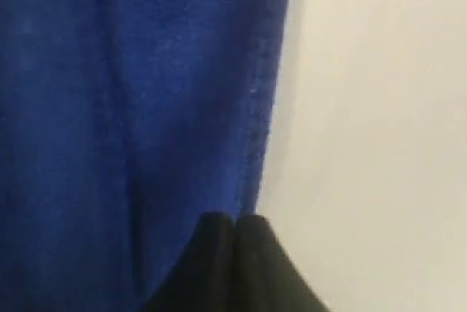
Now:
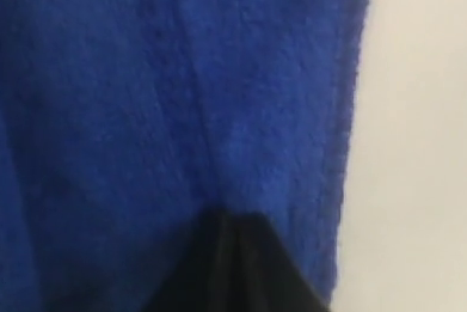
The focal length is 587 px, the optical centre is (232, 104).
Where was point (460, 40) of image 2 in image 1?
[347, 177]
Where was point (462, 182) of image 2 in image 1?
[354, 288]
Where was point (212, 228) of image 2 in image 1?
on the gripper
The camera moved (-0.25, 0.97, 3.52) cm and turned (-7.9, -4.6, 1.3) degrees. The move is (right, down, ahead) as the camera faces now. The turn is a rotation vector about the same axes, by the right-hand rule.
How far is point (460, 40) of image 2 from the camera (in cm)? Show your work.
Match in image 1: (347, 177)
Lens distortion: small
Without the rotation = (347, 177) rotated by (7.9, 4.6, -1.3) degrees = (397, 93)
Shift in x = 397 - 460 = -63 px
Pixels from centre = 397 - 232 = 165 px
Depth = (focal length * move right - pixels from centre * move ahead) / shift = (587 * (-0.25) - 165 * 3.52) / (-63) = (-146.75 - 580.8) / (-63) = -727.55 / (-63) = 11.5 cm
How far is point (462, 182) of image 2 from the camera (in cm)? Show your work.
Match in image 1: (354, 288)
Lens distortion: small
Without the rotation = (354, 288) rotated by (7.9, 4.6, -1.3) degrees = (403, 202)
Shift in x = 403 - 462 = -59 px
Pixels from centre = 403 - 232 = 171 px
Depth = (focal length * move right - pixels from centre * move ahead) / shift = (587 * (-0.25) - 171 * 3.52) / (-59) = (-146.75 - 601.92) / (-59) = -748.67 / (-59) = 12.7 cm
